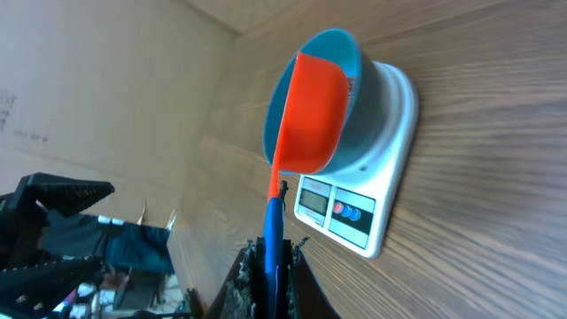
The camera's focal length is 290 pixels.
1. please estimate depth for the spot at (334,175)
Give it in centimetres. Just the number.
36.5
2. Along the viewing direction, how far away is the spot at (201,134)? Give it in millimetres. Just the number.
1087
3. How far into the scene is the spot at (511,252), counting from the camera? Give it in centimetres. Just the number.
21.2
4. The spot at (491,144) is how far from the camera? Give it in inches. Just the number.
9.7
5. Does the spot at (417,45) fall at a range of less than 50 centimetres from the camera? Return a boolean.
True
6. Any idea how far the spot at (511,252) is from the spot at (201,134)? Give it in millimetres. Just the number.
1006
